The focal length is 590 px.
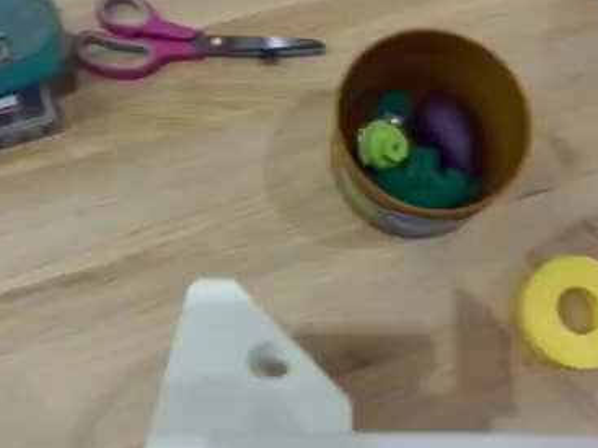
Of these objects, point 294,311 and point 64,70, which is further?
point 64,70

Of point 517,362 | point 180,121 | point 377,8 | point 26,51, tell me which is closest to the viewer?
point 517,362

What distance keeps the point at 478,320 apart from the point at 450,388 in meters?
0.061

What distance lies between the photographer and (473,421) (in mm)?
442

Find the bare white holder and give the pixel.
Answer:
(238,398)

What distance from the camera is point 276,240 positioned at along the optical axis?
1.640 feet

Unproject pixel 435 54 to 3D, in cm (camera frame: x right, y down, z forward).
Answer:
(11.6, -14.3, 49.6)

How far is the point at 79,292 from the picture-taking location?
19.01 inches

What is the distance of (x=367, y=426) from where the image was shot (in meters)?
0.441

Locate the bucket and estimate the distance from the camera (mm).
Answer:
(432,127), 489 mm

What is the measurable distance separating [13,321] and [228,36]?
31.6 centimetres

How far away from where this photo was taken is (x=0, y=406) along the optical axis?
0.449 meters

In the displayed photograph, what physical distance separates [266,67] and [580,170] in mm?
309

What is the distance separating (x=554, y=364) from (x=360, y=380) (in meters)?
0.156

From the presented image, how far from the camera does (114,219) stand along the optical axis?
50.8cm

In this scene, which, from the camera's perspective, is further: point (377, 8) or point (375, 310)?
point (377, 8)

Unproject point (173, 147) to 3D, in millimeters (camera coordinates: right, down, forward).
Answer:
(-110, -67, 535)

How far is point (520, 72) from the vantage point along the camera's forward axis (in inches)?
22.53

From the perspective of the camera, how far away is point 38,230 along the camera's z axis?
1.652 ft
